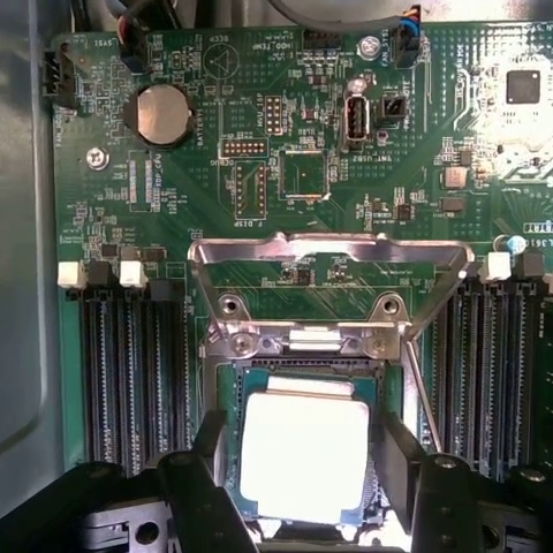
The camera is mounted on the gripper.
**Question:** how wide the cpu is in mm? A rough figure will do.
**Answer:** roughly 44 millimetres

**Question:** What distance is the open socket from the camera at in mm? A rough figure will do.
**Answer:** roughly 158 millimetres

